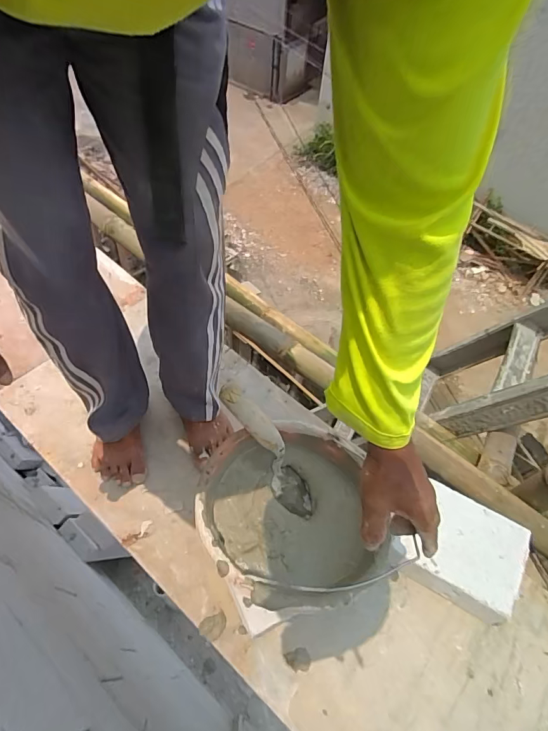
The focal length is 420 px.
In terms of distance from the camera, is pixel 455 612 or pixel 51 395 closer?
pixel 455 612

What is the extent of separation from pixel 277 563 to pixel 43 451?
516 mm

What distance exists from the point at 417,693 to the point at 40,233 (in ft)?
2.553

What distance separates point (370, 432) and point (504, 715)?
0.541m

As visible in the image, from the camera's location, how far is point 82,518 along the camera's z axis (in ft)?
6.591

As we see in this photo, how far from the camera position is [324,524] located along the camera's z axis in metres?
0.574

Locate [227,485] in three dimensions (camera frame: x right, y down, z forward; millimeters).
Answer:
(-66, 170, 597)

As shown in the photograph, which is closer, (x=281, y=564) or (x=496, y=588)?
(x=281, y=564)

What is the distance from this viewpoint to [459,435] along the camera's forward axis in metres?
1.046

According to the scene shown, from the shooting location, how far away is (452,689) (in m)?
0.619

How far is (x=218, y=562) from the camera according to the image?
484 millimetres

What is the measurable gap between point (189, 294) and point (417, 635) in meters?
0.625

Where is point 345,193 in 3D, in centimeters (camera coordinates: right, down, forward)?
(4.9, -11.7, 28.5)

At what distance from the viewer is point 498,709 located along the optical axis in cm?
60.7

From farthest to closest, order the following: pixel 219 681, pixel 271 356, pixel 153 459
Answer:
pixel 219 681 → pixel 271 356 → pixel 153 459

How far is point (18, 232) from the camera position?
414 mm

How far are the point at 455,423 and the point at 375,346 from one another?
32.28 inches

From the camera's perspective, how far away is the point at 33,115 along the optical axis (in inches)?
15.57

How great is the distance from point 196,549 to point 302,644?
221mm

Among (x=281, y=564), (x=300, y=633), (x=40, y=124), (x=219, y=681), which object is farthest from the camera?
(x=219, y=681)

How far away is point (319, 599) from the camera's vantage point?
46.8 centimetres

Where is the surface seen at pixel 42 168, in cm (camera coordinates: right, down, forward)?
(-22.6, -19.2, 41.1)

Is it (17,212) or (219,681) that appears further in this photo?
(219,681)
